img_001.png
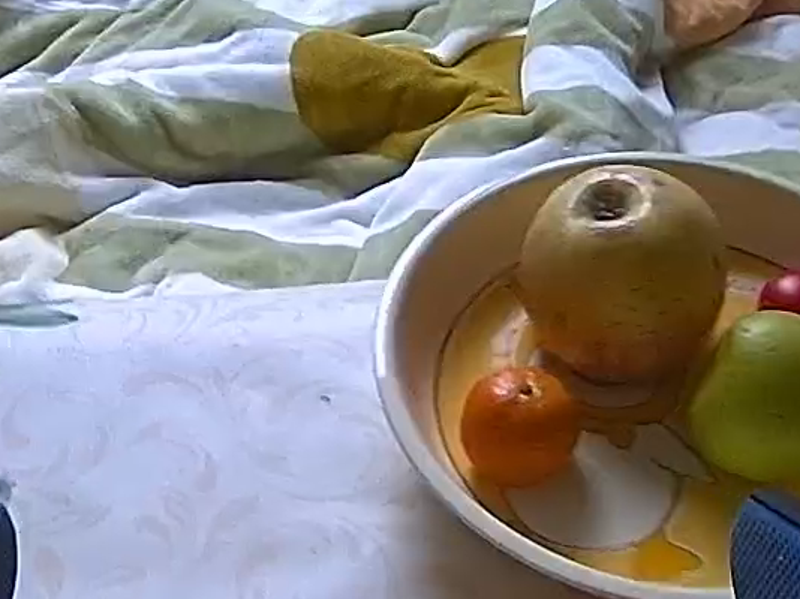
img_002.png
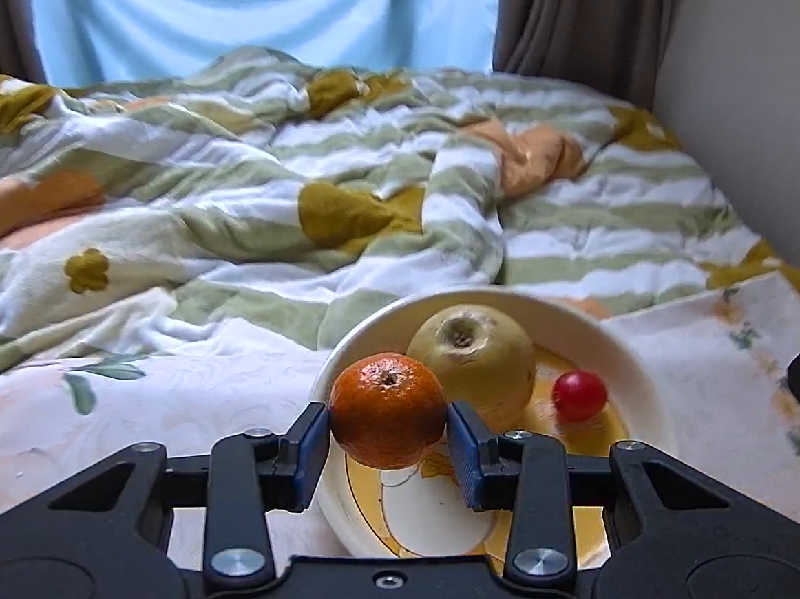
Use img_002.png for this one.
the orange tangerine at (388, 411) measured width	3.2 cm
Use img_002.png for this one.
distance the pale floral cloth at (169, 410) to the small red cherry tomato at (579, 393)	23.7 cm
